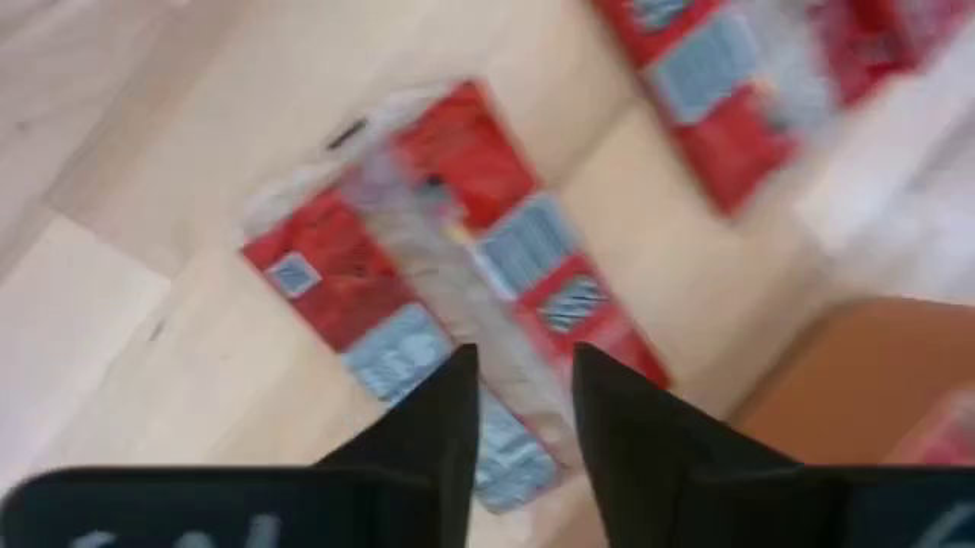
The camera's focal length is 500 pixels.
- left shift needed to align gripper with the barcode at (x=709, y=63)? Write 1 for yes and 0 for no.
- 0
- How far forward is the barcode at (x=709, y=63), measured from the fingertips along where the gripper points? No need to be exact.
- ~11 cm
- How far should the fingers shift up or down, in the wrist frame, to be in line with the barcode at (x=709, y=63)? No need to be exact.
- Up by 7 cm
